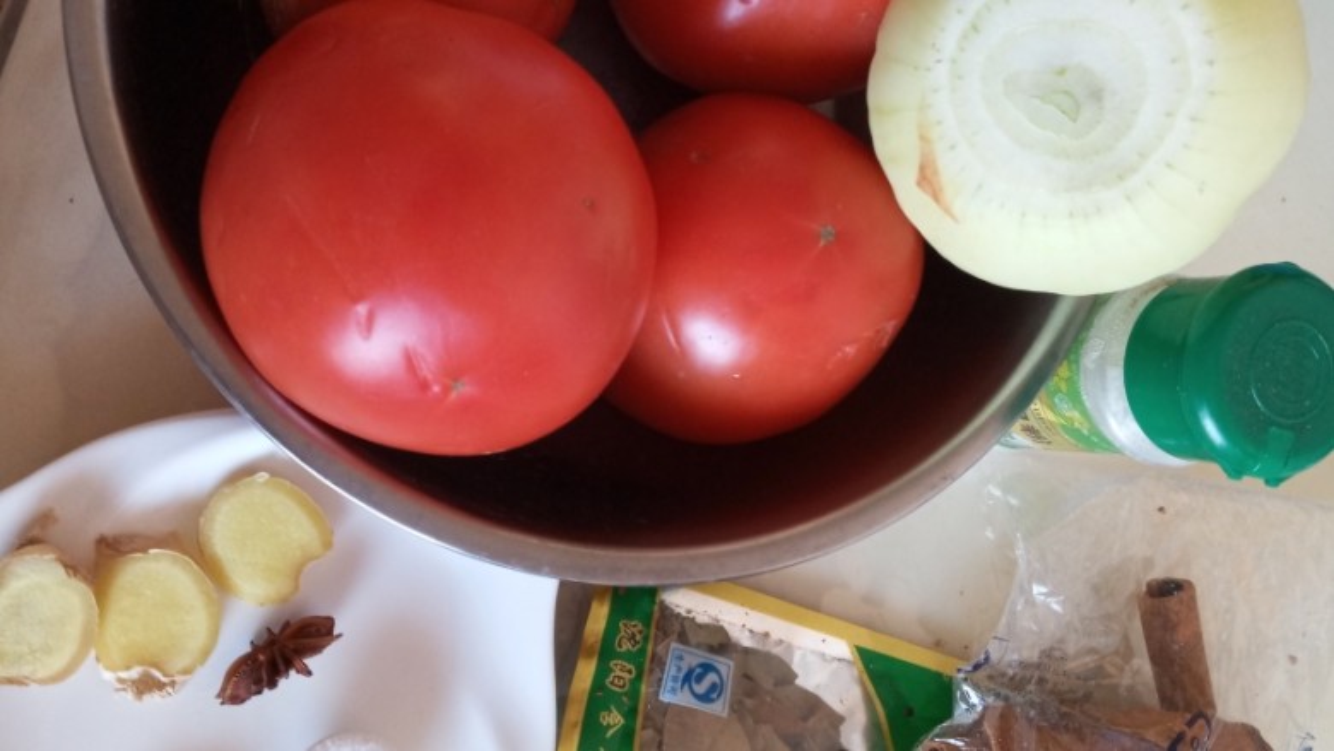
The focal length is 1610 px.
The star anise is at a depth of 37.6 centimetres.
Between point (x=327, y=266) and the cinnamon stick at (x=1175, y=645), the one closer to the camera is point (x=327, y=266).
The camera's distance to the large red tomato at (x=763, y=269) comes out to 33.9 centimetres.
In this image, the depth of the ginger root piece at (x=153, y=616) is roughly 36.9 centimetres.
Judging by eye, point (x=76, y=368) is 38.3 centimetres from the camera.
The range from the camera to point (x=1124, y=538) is 44.3 centimetres.
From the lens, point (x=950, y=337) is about 37.3 centimetres away.
